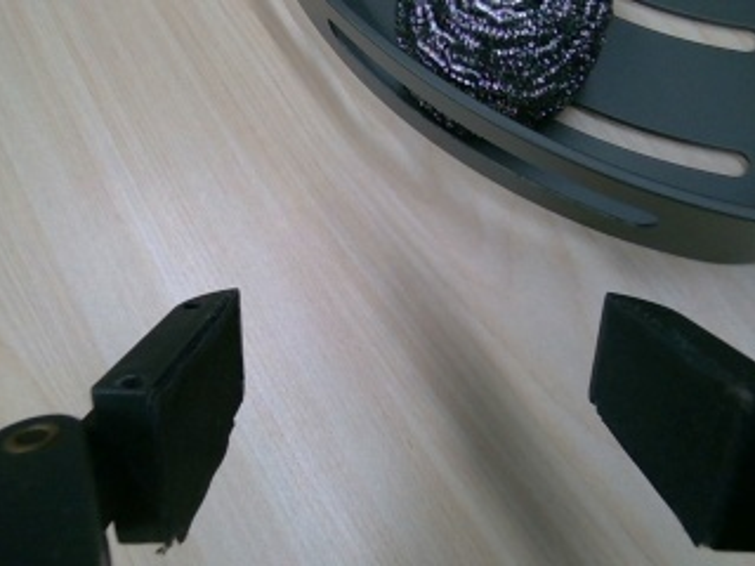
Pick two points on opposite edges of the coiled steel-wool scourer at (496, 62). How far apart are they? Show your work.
Actual size ~ 4.6 cm
Edge pixels: (421, 62), (593, 62)
Apparent size = 593 - 421 = 172 px
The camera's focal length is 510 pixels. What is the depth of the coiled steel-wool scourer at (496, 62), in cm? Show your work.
Depth = focal length * actual size / apparent size = 510 * 4.6 / 172 = 13.6 cm
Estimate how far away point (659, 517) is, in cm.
14.3
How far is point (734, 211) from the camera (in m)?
0.115
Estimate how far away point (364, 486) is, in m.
0.159
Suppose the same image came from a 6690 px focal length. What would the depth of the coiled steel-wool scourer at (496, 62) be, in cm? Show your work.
Depth = focal length * actual size / apparent size = 6690 * 4.6 / 172 = 178.9 cm
